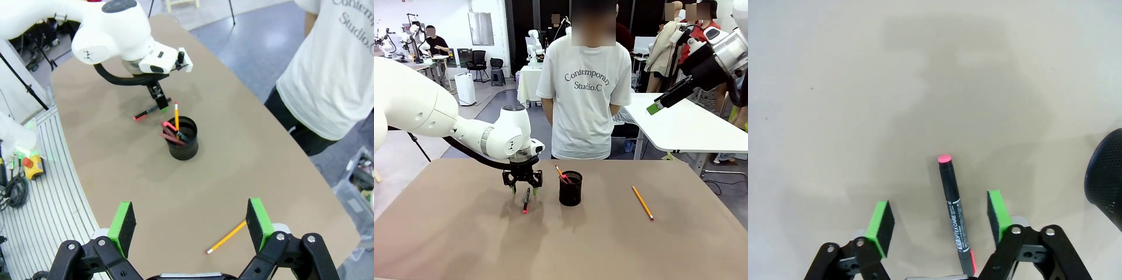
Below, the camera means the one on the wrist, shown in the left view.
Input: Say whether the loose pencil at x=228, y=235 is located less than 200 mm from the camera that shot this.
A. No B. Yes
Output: A
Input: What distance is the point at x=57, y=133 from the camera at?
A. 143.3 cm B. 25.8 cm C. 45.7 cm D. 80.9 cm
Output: D
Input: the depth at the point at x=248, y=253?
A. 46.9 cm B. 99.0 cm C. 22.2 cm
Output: A
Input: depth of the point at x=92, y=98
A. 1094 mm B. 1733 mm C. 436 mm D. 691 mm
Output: D
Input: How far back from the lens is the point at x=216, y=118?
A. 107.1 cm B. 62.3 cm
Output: B
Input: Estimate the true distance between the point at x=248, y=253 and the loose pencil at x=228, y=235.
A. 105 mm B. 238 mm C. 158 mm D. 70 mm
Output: D
